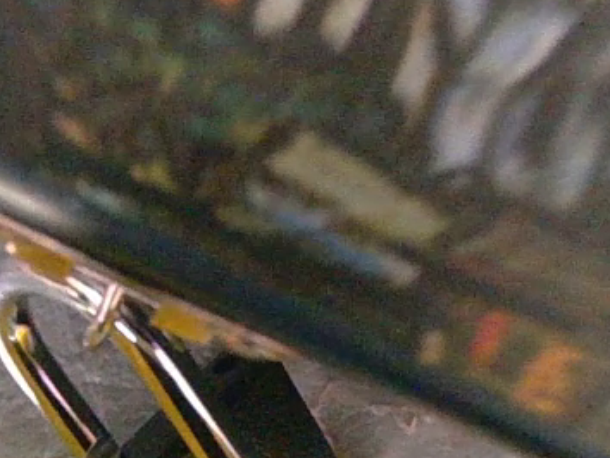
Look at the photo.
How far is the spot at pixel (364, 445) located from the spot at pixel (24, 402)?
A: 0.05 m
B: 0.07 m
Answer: A
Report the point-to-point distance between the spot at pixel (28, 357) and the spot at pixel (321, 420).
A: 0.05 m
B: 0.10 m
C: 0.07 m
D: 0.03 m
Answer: A
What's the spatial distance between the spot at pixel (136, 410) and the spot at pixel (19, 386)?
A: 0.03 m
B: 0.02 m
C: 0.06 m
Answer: B
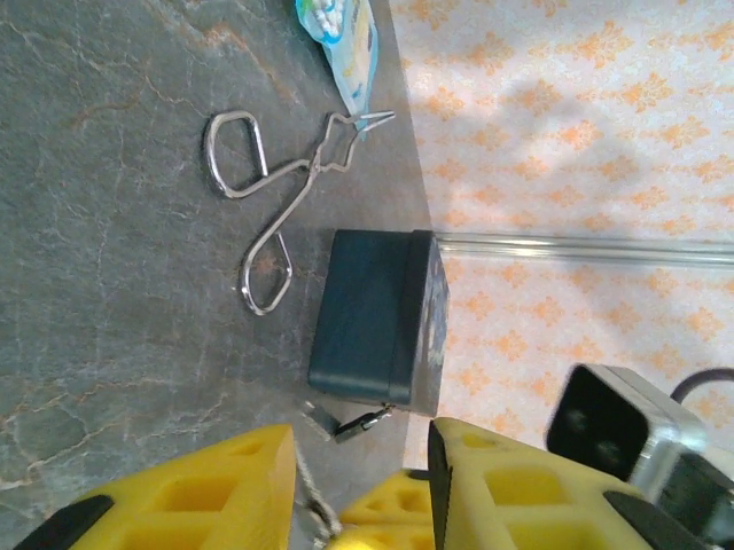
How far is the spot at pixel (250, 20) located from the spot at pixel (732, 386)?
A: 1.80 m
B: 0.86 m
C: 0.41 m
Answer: B
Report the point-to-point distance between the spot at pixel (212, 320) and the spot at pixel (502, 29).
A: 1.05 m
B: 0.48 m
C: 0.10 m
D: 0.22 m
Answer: B
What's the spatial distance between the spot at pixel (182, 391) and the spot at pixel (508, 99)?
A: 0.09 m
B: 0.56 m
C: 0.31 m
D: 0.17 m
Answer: B
